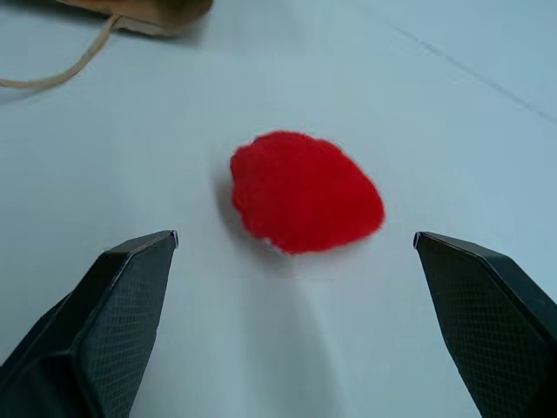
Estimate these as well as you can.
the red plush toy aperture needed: 6.1 cm
